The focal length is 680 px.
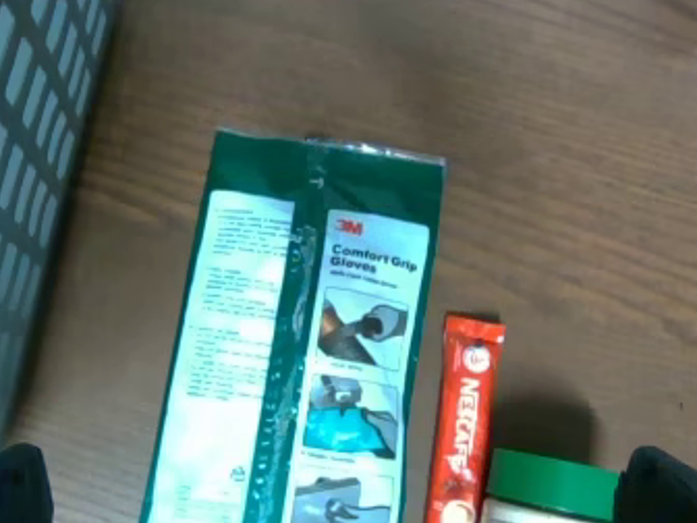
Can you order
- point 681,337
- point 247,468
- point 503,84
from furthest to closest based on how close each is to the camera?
point 503,84, point 681,337, point 247,468

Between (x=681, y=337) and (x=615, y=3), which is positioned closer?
(x=681, y=337)

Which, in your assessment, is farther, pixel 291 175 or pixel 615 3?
pixel 615 3

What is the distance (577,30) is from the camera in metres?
0.442

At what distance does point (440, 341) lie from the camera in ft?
1.268

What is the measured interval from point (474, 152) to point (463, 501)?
0.202m

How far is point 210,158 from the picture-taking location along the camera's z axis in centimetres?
39.8

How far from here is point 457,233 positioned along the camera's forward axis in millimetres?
403

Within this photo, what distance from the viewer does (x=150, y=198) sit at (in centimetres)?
39.2

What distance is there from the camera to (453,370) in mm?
376

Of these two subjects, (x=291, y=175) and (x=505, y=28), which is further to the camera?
(x=505, y=28)

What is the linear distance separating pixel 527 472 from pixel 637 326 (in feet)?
0.431

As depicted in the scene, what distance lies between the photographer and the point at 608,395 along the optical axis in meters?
0.390

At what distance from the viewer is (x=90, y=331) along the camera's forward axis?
14.63 inches

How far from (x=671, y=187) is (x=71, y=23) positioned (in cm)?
35.4

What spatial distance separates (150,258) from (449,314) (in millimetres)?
175

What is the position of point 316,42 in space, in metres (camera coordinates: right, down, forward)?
(-0.021, -0.139, 0.424)

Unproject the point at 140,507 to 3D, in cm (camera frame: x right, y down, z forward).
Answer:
(-11.0, 12.9, 35.3)

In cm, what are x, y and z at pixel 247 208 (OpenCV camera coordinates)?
(-5.8, -3.0, 38.5)

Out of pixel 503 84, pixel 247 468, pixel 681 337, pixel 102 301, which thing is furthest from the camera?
pixel 503 84

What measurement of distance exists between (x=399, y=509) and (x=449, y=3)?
31.2cm

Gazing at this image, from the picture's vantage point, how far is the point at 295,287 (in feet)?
1.225

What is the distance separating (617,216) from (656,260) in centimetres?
3.5
